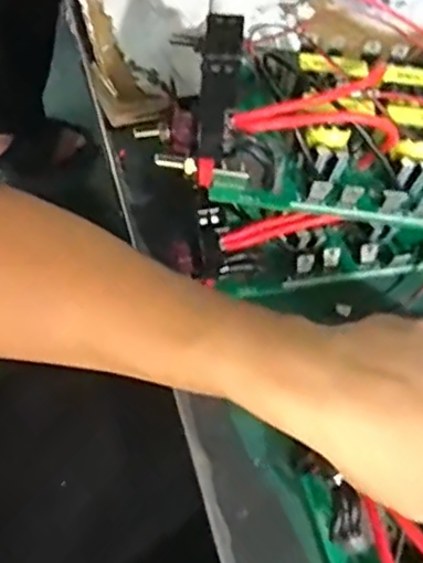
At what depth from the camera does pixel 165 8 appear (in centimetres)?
51.6

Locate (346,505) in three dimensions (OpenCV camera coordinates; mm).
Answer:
(63, 104, 368)

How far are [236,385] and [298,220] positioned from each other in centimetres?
12.5

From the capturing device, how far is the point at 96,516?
1.908 feet

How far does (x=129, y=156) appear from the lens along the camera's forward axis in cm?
47.1

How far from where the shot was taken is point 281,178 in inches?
15.72

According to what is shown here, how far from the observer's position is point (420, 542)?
14.72 inches

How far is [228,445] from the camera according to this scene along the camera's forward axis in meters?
0.426

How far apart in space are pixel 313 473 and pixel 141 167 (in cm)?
21.3

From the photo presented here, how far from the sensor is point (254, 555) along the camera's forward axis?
40.5 centimetres

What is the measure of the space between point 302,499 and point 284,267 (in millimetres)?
128

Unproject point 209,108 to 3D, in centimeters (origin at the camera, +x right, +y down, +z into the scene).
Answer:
(-0.1, -9.1, 36.1)

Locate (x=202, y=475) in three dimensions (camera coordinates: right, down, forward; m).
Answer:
(-0.006, 0.105, 0.419)

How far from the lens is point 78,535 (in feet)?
1.891

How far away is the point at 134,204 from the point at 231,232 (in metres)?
0.093

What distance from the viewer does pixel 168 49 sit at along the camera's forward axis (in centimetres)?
49.4
